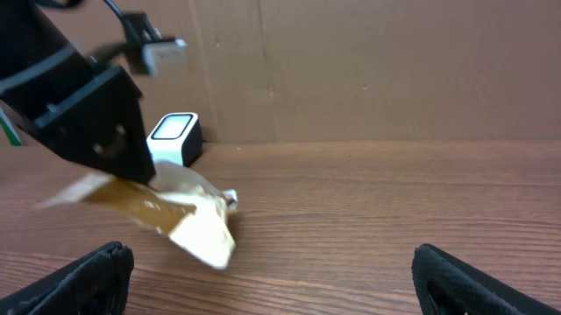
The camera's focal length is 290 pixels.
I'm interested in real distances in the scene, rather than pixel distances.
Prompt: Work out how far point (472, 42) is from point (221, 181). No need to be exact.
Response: 503 mm

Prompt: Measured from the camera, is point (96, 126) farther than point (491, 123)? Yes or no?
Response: no

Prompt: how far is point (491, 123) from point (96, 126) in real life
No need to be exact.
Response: 636 mm

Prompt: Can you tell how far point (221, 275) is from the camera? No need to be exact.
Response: 323 mm

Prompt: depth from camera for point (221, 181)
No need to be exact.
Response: 518 mm

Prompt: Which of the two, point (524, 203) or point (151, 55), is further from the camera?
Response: point (524, 203)

